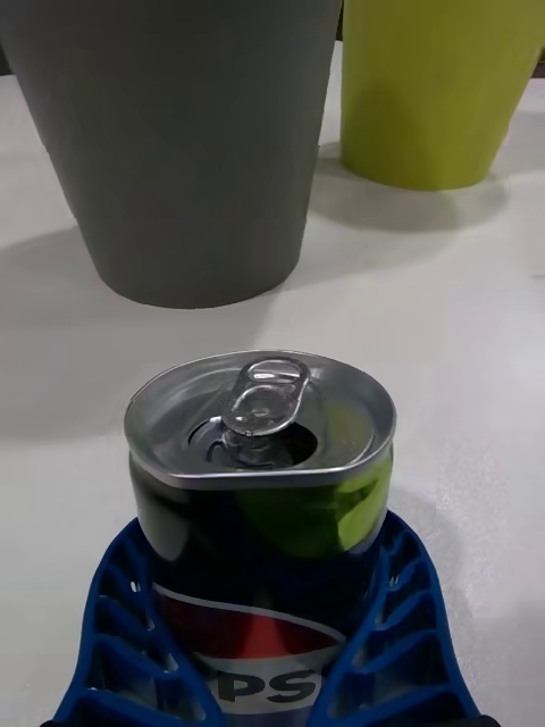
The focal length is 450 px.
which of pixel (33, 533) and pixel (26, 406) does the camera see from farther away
Pixel (26, 406)
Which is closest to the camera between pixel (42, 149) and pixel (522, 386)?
Pixel (522, 386)
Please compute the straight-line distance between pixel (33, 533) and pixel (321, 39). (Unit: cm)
26.0 cm
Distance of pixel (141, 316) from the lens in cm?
28.4 cm
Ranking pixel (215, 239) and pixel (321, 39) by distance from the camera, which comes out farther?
Pixel (215, 239)
